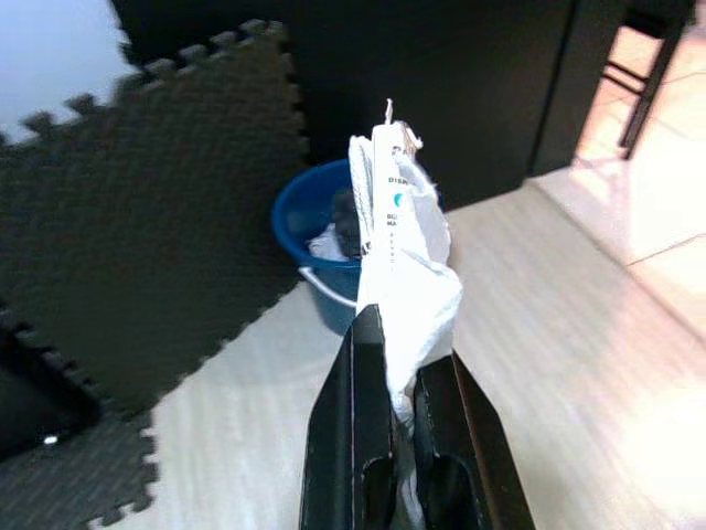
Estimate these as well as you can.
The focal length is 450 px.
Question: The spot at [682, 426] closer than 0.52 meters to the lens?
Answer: no

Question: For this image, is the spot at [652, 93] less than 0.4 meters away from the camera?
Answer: no

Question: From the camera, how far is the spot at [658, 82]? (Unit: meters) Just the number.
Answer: 1.011

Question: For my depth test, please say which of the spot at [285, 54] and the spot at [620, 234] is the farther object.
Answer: spot at [620, 234]

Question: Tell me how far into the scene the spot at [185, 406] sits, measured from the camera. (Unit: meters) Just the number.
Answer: 0.858

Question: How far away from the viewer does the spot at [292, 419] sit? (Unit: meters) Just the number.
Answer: 0.818

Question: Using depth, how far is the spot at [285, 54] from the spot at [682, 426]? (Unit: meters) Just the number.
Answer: 0.881

